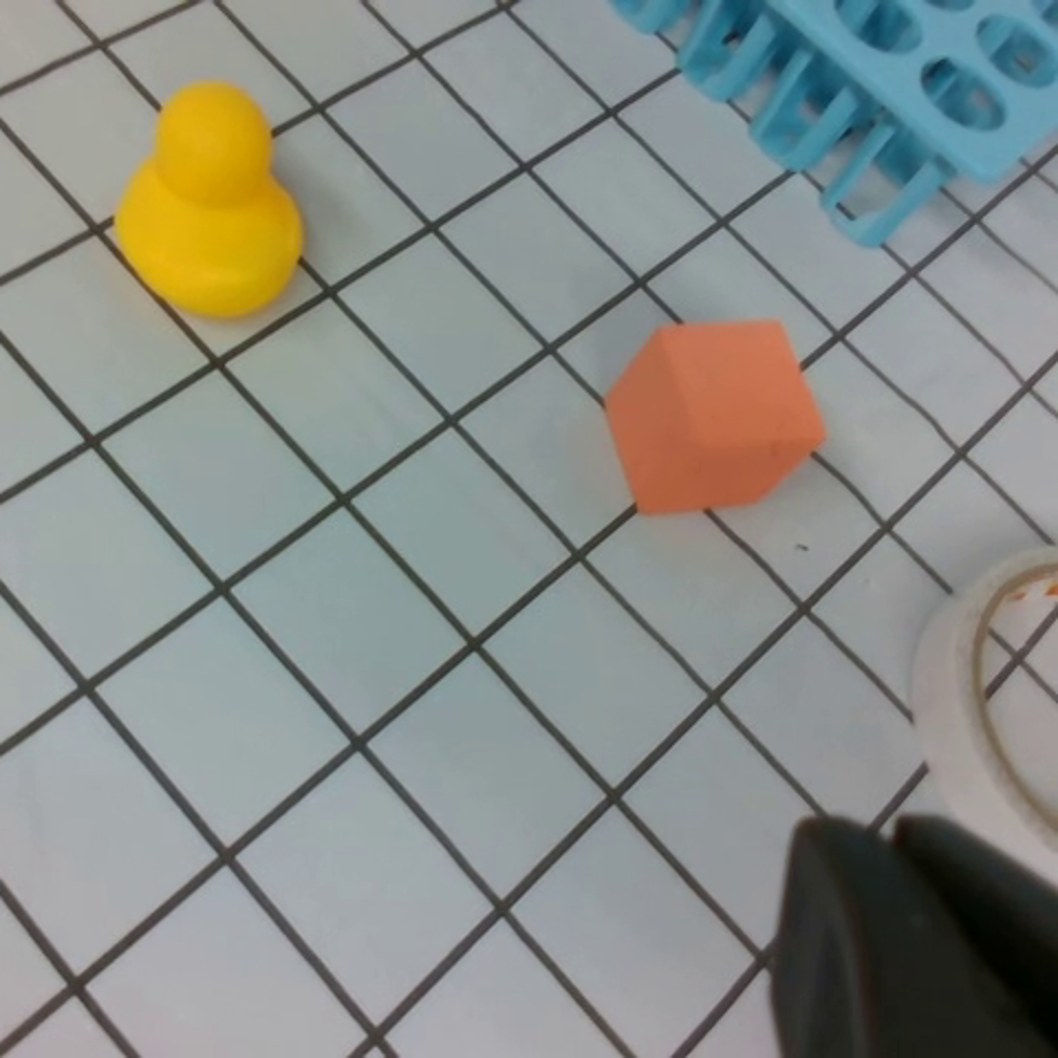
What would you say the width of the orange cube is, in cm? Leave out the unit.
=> 5.1
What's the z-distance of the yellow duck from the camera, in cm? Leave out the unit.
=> 33.6
